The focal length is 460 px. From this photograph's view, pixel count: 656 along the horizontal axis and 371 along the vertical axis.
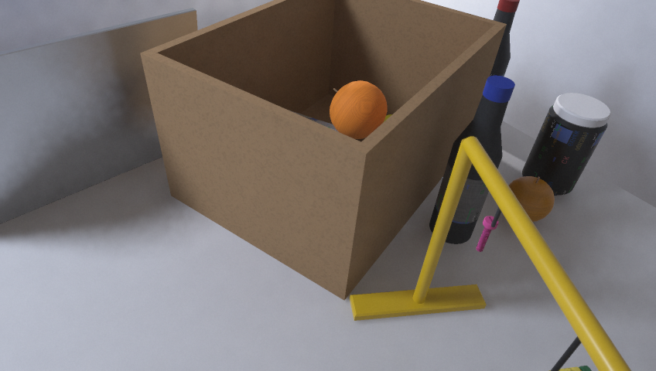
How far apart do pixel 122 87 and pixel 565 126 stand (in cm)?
60.9

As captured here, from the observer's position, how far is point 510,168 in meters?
0.769

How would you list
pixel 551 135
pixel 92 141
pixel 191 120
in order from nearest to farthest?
1. pixel 191 120
2. pixel 92 141
3. pixel 551 135

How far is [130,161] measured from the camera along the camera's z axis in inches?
27.19

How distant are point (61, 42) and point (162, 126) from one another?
14.0 cm

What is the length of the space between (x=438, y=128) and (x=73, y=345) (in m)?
0.484

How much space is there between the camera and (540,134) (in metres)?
0.695

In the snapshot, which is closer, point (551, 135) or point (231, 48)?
point (231, 48)

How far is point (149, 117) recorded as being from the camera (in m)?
0.665

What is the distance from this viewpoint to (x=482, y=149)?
1.234 feet

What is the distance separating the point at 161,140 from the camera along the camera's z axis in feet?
1.961

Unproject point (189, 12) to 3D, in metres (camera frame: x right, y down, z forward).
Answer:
(-0.183, -0.229, 0.608)

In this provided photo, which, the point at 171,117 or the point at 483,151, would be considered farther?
the point at 171,117

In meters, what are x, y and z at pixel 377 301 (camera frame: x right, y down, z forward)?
(0.058, 0.136, 0.536)

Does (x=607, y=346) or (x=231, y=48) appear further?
(x=231, y=48)

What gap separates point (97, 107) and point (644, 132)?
39.50 inches

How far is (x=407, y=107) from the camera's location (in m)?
0.468

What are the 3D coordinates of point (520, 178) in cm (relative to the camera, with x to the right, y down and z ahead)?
(27.6, -0.9, 65.8)

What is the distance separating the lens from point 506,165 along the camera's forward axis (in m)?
0.773

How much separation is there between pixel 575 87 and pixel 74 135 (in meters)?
0.982

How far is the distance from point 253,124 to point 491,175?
9.53 inches

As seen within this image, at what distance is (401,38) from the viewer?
2.481 ft

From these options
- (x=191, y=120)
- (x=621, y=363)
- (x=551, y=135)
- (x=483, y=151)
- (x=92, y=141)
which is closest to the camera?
(x=621, y=363)
